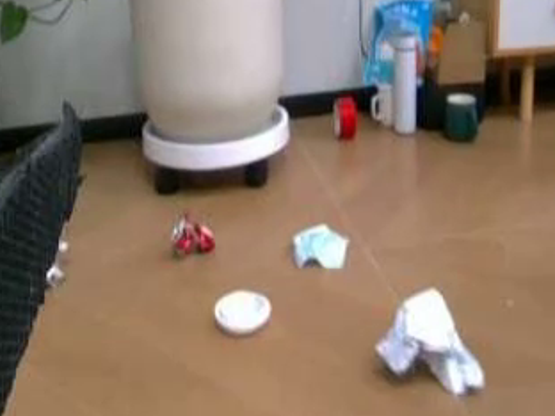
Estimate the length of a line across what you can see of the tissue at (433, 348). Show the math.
Physical size ≈ 9.9 cm
Endpoints: (393, 370), (457, 336)
Size in the image = √((457 − 393)² + (370 − 336)²) = 72 px
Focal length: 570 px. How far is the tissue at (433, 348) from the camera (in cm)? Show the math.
Distance = focal length × physical size / size in the image = 570 × 9.9 / 72 = 78.4 cm
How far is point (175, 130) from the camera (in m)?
1.42
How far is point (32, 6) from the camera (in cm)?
179.0
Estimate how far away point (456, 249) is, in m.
1.13
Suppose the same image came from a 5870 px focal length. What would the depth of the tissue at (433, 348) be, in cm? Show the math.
Distance = focal length × physical size / size in the image = 5870 × 9.9 / 72 = 807.1 cm
